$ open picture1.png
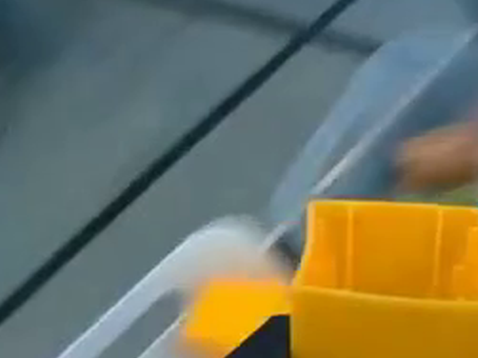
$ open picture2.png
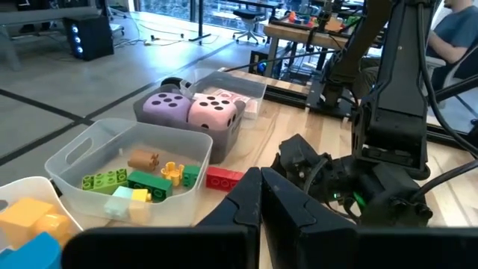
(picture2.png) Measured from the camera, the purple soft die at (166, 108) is 0.46 m away.
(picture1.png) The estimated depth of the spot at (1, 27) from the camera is 3.44 m.
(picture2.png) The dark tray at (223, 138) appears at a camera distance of 0.45 m.
